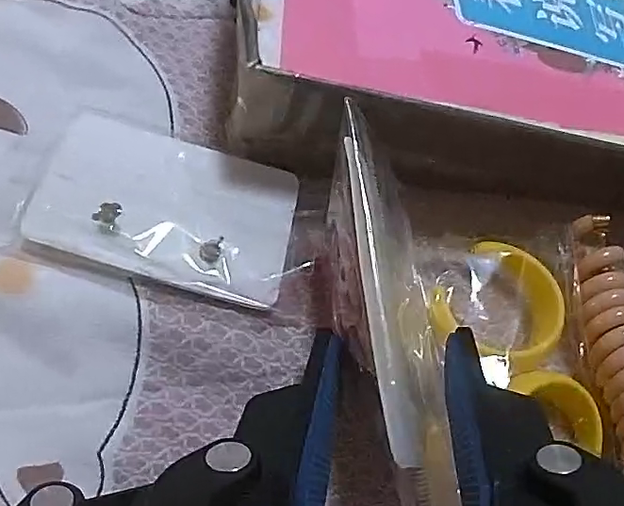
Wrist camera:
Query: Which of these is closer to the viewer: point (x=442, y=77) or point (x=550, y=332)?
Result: Point (x=550, y=332).
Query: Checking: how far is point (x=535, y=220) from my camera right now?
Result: 17 cm.
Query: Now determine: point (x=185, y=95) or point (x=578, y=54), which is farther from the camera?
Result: Point (x=578, y=54).
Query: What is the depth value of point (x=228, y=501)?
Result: 8 cm.
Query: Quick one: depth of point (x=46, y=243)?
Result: 13 cm.
